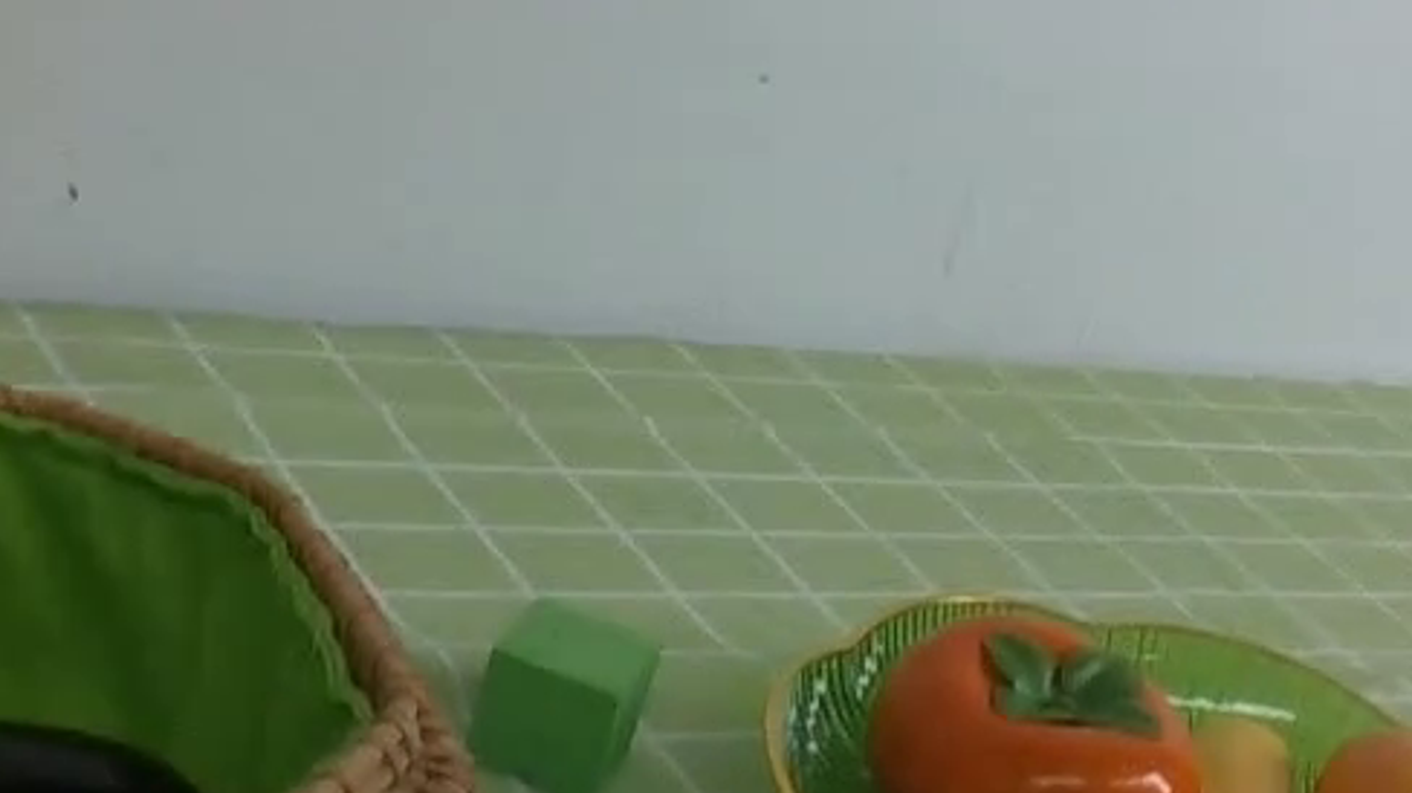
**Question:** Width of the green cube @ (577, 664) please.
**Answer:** It's about 3.6 centimeters across.

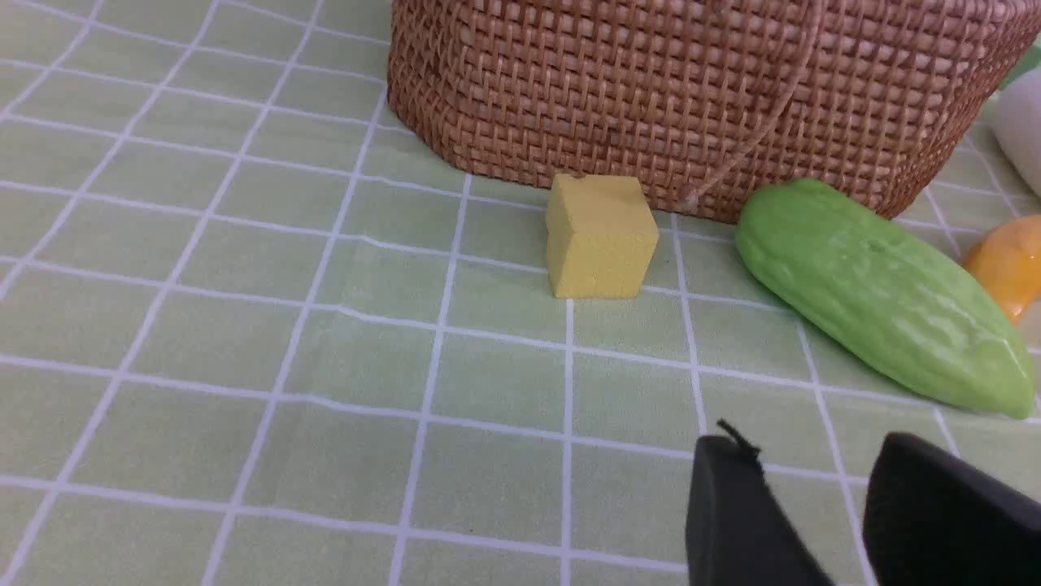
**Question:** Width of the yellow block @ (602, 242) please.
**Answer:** It's about 4.4 centimeters across.

